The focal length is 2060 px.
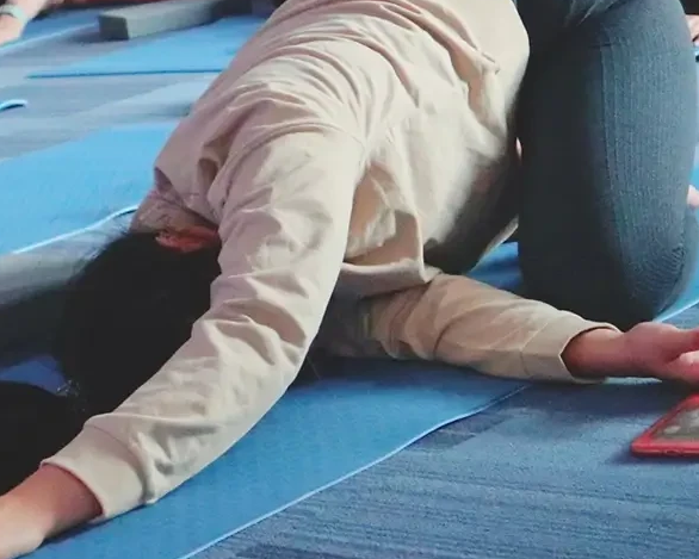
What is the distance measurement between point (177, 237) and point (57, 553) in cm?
42

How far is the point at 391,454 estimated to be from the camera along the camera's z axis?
2302 mm

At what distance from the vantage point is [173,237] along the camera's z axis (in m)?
2.34

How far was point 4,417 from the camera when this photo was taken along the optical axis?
2.22 meters

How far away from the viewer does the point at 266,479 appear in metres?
2.25

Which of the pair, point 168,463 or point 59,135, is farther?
point 59,135

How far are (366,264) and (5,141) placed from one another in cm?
229

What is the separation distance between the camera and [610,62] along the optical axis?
2.60 m

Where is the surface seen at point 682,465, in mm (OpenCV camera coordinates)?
(347, 194, 2153)

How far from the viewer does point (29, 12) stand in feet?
20.2

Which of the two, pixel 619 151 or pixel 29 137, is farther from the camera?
pixel 29 137

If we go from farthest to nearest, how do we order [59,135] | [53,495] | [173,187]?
1. [59,135]
2. [173,187]
3. [53,495]

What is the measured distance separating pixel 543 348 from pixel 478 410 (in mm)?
108

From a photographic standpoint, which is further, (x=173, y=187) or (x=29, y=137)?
(x=29, y=137)

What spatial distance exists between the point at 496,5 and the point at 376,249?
1.21ft

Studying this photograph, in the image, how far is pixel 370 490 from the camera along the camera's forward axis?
2.21 metres

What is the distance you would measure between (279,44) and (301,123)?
11.4 inches

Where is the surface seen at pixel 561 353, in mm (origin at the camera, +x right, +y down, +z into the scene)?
(248, 87, 2421)

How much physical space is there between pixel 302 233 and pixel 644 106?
63 centimetres

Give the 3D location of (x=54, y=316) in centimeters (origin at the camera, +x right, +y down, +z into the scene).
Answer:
(-43, 5, 296)

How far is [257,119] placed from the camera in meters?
2.28

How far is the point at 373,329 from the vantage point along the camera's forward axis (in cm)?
258

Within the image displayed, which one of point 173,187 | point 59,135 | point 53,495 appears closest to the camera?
point 53,495
